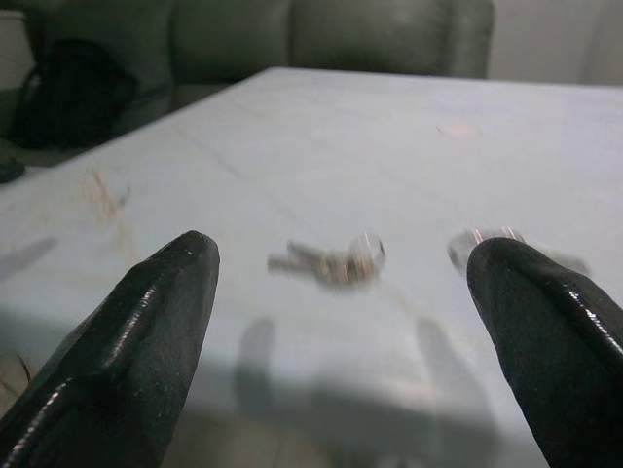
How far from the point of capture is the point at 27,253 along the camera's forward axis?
0.856 feet

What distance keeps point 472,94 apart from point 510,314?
76.4 cm

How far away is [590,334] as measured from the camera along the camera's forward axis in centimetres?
6.2

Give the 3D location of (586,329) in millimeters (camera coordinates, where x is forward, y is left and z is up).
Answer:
(63, -45, -16)

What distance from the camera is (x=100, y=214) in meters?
0.309

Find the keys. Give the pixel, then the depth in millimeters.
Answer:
(332, 262), 247 millimeters

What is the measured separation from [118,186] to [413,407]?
308 millimetres

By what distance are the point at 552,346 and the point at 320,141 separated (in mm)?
415

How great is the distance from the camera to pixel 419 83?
2.608ft

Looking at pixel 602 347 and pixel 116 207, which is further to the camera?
pixel 116 207

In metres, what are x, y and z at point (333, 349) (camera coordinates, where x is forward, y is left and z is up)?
(0.188, -0.012, -0.057)

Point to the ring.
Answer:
(459, 251)

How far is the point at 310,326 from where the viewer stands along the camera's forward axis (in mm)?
202

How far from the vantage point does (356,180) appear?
36.3 centimetres

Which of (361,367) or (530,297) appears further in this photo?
(361,367)

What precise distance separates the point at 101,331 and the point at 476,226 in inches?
10.68

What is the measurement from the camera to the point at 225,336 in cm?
19.7

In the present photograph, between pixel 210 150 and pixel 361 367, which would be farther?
pixel 210 150

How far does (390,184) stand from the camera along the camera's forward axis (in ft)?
1.166
